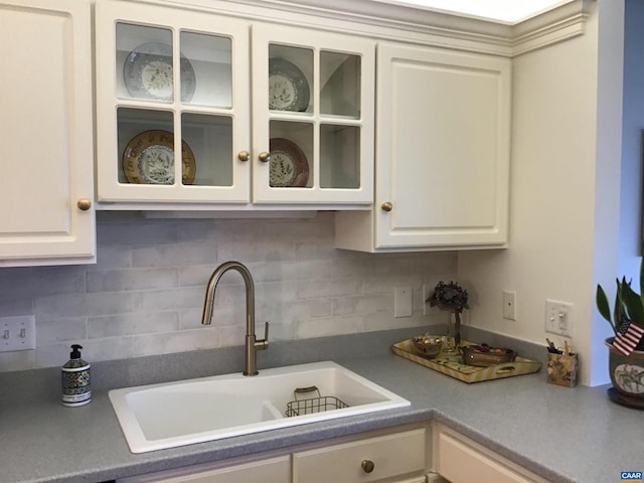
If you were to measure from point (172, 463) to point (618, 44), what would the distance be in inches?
71.0

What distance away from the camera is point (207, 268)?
1900mm

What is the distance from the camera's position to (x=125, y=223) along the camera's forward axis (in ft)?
5.82

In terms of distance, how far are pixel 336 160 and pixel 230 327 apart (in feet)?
2.28

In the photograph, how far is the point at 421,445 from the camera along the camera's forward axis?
1604 mm

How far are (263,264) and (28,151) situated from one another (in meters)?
0.86

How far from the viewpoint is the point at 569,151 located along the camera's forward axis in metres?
1.84

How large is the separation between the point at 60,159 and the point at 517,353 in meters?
1.66

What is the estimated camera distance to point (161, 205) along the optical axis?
155cm

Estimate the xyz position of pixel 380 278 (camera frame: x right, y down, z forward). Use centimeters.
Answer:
(24, 15, 221)

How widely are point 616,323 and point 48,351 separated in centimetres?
173

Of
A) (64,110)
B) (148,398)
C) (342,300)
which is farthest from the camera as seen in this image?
(342,300)

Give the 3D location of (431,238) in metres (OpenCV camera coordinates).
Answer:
(0.39, -0.01, 1.94)

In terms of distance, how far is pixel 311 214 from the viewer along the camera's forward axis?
2029 millimetres

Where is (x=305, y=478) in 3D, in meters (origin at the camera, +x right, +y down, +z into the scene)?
(-0.04, 0.63, 1.46)

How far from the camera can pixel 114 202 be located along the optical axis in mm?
1499

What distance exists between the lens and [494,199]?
6.73 ft

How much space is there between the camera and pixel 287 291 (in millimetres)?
2035

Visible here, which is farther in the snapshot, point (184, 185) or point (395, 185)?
point (395, 185)

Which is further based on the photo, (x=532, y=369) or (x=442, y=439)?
(x=532, y=369)

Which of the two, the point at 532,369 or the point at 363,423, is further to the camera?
the point at 532,369

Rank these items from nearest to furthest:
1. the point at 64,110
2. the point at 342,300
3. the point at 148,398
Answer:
the point at 64,110 < the point at 148,398 < the point at 342,300

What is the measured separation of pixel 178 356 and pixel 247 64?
3.22ft
